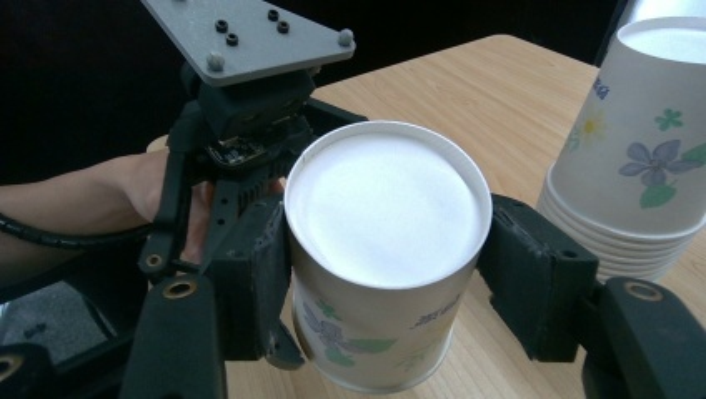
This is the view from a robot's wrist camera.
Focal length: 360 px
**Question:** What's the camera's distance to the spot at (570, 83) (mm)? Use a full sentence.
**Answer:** Seen from the camera, the spot at (570, 83) lies at a depth of 472 mm.

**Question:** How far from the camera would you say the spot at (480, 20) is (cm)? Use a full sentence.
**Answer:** The spot at (480, 20) has a depth from the camera of 148.3 cm.

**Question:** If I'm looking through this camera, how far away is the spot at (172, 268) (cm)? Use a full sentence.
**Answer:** The camera is separated from the spot at (172, 268) by 14.4 cm.

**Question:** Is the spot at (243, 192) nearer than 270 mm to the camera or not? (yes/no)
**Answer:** Yes.

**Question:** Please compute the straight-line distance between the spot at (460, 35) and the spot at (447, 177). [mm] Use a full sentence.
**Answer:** Taking depth into account, the spot at (460, 35) and the spot at (447, 177) are 1600 mm apart.

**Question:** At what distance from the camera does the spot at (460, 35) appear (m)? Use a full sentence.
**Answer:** The spot at (460, 35) lies at roughly 1.488 m from the camera.

